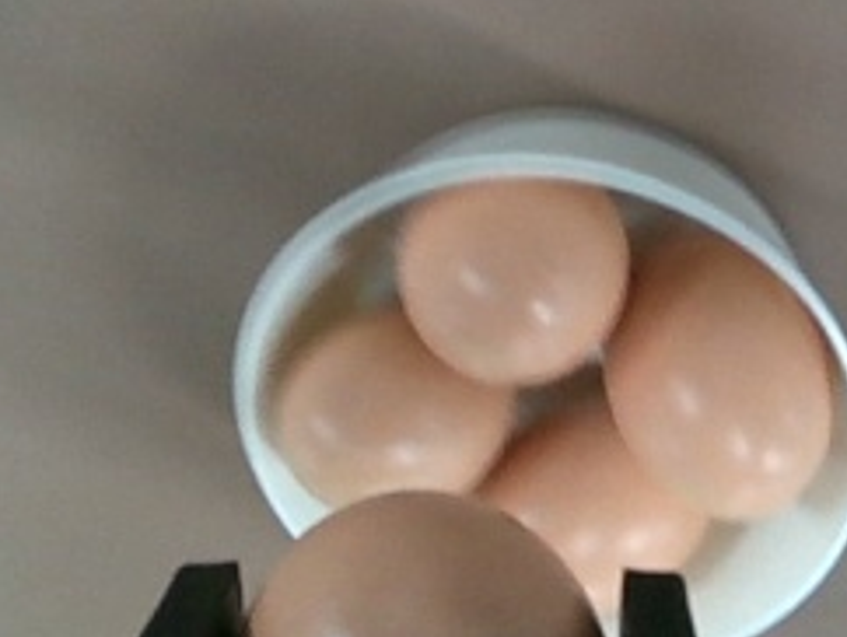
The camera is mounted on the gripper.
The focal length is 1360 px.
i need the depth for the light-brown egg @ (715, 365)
Approximately 24.0 centimetres

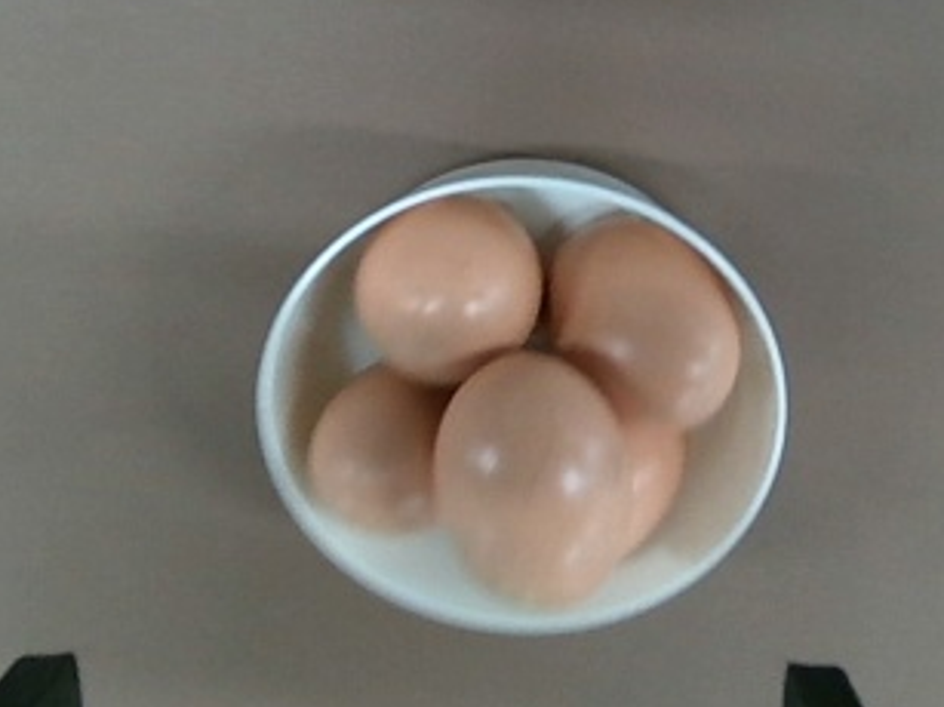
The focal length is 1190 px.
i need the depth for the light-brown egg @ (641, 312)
Approximately 25.8 centimetres

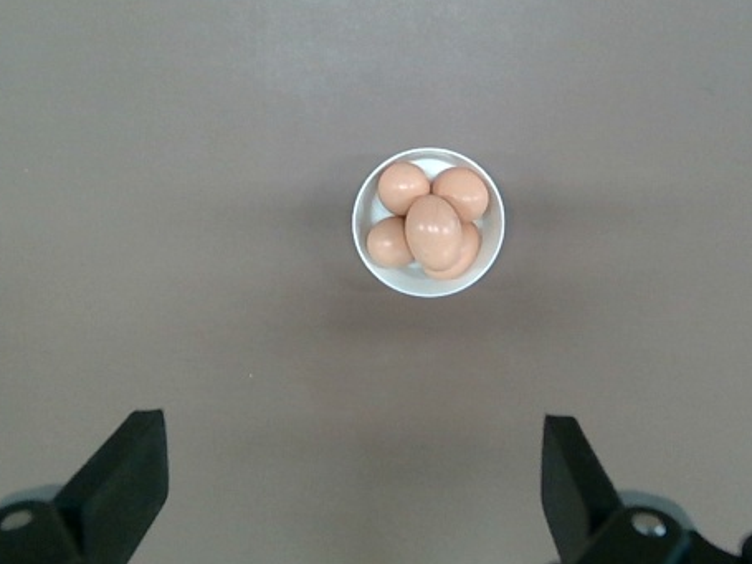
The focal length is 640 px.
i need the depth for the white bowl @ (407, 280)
Approximately 51.6 centimetres

